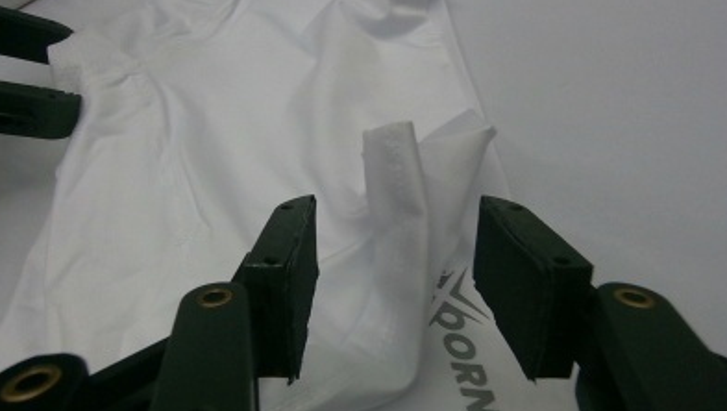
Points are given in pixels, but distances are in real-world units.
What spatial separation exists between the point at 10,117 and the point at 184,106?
75 mm

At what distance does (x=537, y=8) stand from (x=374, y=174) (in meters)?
0.199

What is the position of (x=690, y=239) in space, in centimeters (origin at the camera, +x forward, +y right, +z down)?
(15.2, 12.4, 1.3)

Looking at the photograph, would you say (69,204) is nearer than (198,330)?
No

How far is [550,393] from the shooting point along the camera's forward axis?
0.417 ft

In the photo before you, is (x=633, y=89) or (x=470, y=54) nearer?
(x=633, y=89)

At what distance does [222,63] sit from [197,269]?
0.461 ft

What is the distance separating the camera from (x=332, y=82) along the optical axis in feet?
0.736

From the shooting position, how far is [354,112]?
208 millimetres

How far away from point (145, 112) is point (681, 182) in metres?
0.254

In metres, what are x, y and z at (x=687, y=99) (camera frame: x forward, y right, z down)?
(0.193, 0.157, -0.052)

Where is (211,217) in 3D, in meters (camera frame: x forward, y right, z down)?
(0.175, -0.066, 0.005)

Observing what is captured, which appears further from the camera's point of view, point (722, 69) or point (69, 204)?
point (722, 69)

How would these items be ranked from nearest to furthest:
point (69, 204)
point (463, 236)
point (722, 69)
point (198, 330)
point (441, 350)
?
point (198, 330) → point (441, 350) → point (463, 236) → point (69, 204) → point (722, 69)

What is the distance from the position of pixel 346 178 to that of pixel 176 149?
8.9 centimetres

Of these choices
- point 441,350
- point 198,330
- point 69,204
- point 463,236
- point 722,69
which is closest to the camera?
point 198,330

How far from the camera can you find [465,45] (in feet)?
0.765

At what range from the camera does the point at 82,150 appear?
18.9 cm

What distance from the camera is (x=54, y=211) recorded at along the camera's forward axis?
0.180 meters

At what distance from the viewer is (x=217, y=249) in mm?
165

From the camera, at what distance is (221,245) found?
166mm

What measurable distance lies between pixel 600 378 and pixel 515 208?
0.129 ft

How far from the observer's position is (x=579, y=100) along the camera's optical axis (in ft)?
0.653
